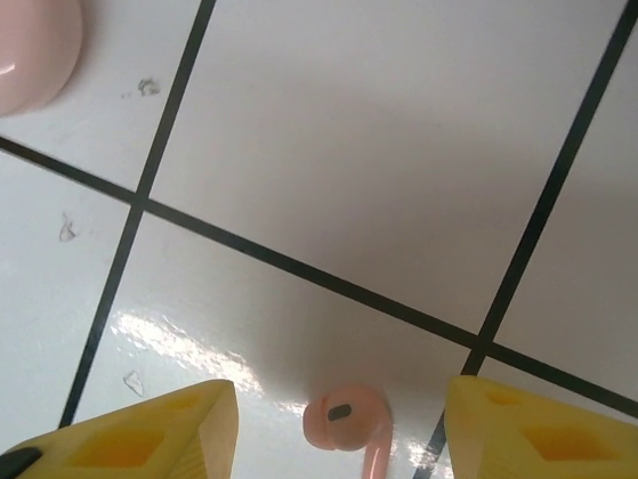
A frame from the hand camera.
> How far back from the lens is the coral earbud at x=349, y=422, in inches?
4.8
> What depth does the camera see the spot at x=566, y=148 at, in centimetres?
10.7
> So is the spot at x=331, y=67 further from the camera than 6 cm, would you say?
Yes.
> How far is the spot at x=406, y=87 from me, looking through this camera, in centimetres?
11.2
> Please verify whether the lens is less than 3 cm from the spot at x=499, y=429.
No.
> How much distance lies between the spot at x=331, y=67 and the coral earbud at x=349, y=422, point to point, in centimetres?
9.4
